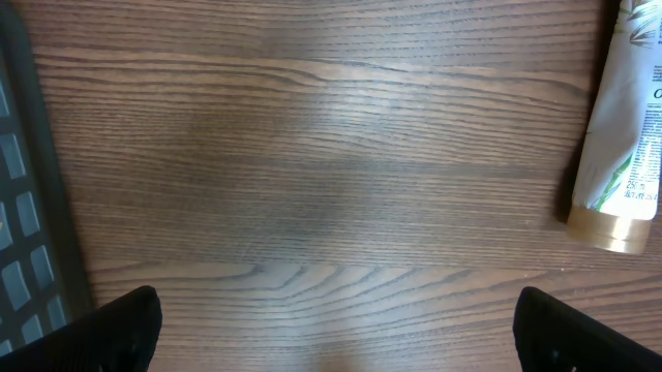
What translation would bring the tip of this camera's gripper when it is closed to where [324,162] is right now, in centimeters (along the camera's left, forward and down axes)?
(0.6, 16.5, -5.3)

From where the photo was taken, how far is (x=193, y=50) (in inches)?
9.35

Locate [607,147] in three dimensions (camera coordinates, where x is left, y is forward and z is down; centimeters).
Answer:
(-20.6, 24.9, -3.0)

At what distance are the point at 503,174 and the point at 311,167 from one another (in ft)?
0.504

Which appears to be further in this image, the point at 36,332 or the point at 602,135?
the point at 602,135

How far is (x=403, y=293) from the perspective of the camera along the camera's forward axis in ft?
0.954

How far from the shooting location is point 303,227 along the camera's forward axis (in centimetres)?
27.3

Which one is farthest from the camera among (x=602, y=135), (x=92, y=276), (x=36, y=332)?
(x=92, y=276)

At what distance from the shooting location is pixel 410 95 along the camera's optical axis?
251mm

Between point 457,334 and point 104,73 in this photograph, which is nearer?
point 104,73

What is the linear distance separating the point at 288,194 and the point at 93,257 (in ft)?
0.552

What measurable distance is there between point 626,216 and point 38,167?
0.429 meters

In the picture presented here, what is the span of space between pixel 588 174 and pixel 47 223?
16.04 inches

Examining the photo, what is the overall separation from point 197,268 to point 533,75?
1.001ft

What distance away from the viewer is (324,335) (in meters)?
0.297

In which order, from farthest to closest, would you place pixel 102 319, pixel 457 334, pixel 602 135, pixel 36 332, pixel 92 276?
pixel 457 334, pixel 92 276, pixel 602 135, pixel 36 332, pixel 102 319

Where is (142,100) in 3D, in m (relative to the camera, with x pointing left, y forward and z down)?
(0.139, 0.244, -0.063)

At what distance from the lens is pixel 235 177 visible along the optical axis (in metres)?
0.260

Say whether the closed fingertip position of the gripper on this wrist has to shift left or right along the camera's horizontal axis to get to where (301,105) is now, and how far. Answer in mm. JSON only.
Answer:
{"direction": "left", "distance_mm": 22}

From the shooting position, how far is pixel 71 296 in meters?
0.259

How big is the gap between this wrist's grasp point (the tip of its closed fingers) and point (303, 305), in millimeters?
207

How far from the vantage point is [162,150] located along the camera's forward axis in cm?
25.3

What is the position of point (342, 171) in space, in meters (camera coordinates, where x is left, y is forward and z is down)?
(-0.008, 0.263, -0.013)

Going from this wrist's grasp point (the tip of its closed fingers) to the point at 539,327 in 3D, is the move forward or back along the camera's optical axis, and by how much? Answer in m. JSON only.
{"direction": "back", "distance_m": 0.019}

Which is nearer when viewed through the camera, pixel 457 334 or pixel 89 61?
pixel 89 61

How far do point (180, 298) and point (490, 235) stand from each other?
0.877ft

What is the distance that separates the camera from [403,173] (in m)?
0.265
